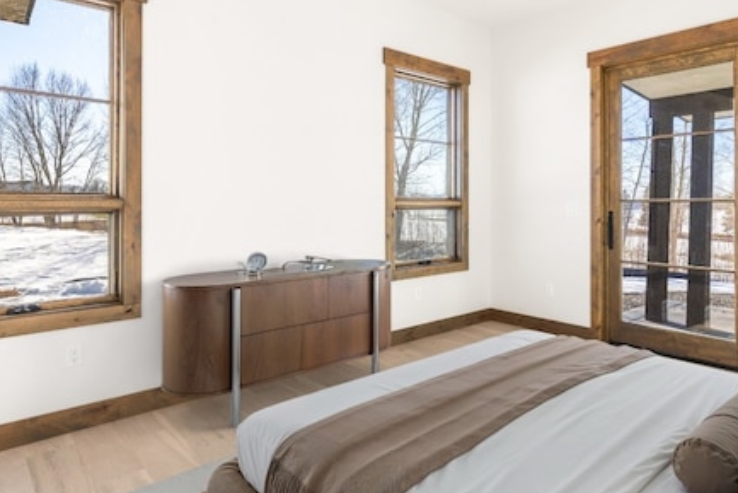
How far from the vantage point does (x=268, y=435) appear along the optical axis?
5.65 ft

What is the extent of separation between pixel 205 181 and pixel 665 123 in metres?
3.52

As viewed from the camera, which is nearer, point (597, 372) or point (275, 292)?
point (597, 372)

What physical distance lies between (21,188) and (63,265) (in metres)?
0.46

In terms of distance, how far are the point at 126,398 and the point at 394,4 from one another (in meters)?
3.52

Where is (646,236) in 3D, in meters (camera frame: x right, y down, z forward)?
(2.33, -0.08, 4.01)

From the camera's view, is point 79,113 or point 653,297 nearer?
point 79,113

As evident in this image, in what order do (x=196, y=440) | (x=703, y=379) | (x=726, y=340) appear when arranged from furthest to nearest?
(x=726, y=340) > (x=196, y=440) > (x=703, y=379)

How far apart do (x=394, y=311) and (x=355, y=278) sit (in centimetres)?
108

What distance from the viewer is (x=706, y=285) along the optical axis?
3672 millimetres

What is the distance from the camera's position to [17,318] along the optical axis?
113 inches

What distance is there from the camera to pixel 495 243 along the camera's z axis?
516 cm

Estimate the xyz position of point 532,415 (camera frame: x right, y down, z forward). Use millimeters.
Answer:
(536, 542, 1643)

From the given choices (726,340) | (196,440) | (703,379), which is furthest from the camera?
(726,340)

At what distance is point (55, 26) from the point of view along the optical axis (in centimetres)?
294

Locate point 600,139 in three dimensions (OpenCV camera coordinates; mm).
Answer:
(2021, -933, 4136)

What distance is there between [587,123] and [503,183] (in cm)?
106

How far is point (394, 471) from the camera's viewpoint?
1.37 m

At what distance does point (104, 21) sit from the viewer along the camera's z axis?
120 inches

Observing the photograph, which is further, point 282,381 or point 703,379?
point 282,381

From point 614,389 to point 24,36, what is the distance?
3.35 metres

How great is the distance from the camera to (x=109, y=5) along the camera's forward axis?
3.03 m

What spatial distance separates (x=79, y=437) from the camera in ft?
9.77
